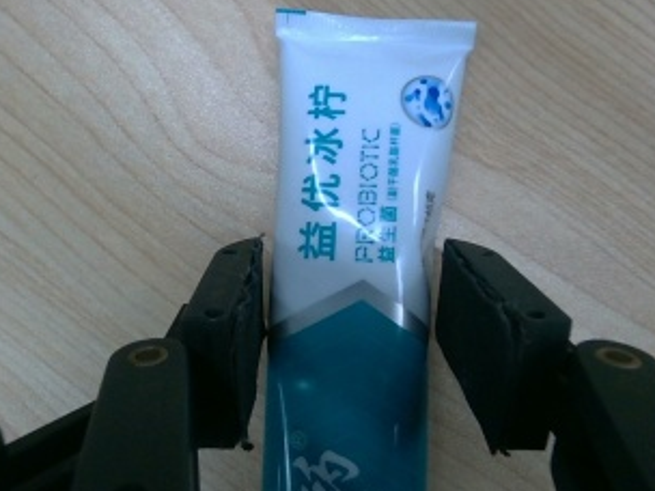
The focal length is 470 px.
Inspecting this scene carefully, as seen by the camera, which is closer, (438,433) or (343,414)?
(343,414)

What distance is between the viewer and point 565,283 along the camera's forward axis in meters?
0.114

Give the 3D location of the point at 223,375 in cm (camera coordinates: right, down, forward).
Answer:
(-1.5, 1.9, 6.8)

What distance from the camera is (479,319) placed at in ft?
0.257

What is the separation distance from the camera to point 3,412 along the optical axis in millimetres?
112

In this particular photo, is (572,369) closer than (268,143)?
Yes

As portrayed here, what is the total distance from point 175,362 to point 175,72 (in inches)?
3.20

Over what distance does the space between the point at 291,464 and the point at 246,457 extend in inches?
0.96

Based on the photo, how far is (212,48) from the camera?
0.116 m

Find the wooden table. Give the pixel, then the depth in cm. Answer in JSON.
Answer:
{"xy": [18, 149], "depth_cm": 11.5}

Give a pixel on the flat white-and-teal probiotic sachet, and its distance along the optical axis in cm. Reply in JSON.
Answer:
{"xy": [363, 255], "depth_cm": 9.6}

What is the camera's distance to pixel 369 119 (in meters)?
0.099

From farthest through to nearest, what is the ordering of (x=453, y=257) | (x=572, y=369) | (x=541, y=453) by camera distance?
(x=541, y=453) → (x=453, y=257) → (x=572, y=369)

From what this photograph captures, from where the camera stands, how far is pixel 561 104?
11.6 cm

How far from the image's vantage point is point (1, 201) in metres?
0.115

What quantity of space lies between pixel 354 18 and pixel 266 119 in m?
0.031

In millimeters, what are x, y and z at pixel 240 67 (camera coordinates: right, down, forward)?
(-22, -44, 116)

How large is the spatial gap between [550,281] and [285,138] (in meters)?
0.071

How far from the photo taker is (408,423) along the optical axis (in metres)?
0.094
